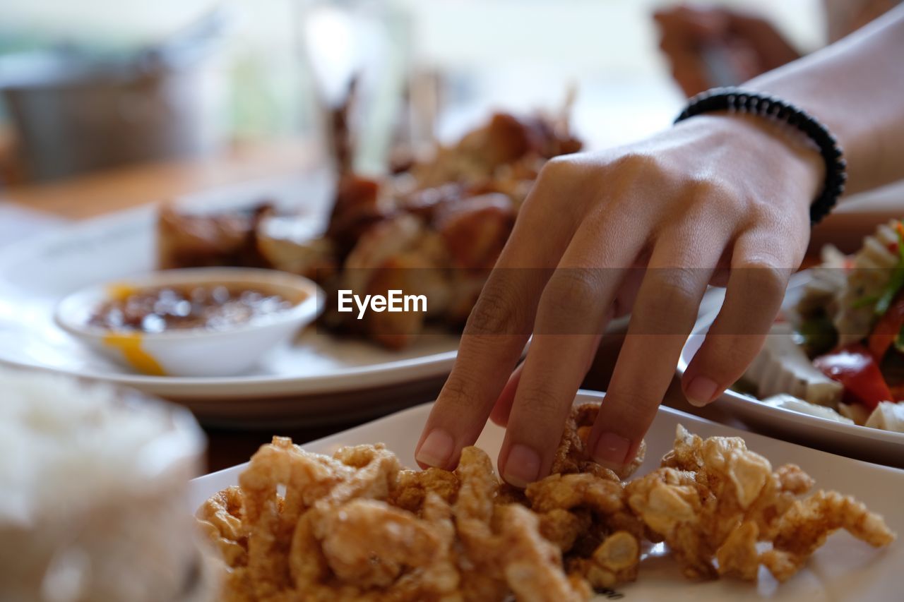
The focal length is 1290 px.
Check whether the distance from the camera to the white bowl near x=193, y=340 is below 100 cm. Yes
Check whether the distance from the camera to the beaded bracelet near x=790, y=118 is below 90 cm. Yes
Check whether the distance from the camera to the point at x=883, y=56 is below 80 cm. Yes
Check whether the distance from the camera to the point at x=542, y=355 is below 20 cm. No
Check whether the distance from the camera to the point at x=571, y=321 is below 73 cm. Yes
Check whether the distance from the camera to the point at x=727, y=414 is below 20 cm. No
